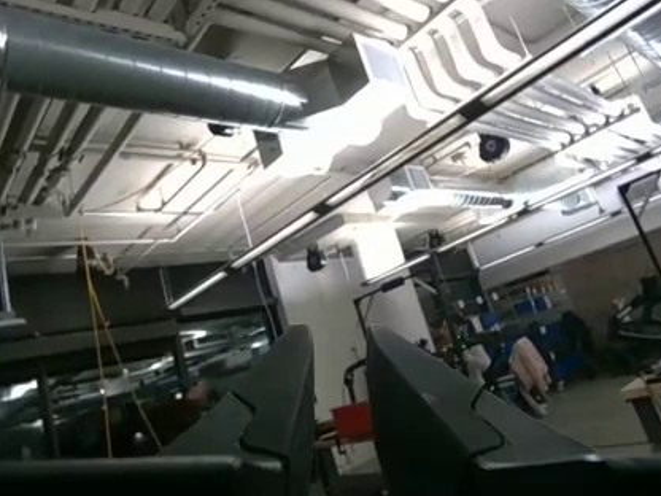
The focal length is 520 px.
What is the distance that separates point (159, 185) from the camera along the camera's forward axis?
389.8 cm

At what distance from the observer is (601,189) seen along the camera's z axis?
16.978 feet

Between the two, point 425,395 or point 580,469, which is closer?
point 580,469

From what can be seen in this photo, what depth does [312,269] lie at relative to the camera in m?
5.614

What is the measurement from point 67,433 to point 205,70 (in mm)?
3633

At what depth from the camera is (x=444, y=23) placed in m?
2.963

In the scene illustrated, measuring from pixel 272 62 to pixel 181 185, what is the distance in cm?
139.4

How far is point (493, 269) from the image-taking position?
5.718 meters

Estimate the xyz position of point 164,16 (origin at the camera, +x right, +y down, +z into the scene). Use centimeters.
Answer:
(-74.2, -103.1, 228.3)

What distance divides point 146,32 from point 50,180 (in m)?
1.553

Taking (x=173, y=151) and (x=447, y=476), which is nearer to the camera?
(x=447, y=476)

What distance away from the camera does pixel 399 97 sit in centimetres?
291.6

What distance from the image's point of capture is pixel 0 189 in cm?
331.5

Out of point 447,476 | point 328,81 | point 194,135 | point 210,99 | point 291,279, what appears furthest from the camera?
point 291,279

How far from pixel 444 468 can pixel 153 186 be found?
13.449ft

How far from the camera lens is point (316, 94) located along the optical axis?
2837 millimetres

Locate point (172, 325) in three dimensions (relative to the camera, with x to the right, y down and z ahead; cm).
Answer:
(-163.0, 79.1, 524.8)

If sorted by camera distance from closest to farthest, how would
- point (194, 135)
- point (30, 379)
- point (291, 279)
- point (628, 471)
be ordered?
point (628, 471) < point (194, 135) < point (30, 379) < point (291, 279)

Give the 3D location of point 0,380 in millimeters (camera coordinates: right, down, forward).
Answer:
(-2832, 1138, 4259)

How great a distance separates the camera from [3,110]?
265.8 centimetres

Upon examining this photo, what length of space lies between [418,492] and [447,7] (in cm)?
308.7

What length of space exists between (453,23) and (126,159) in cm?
223.5
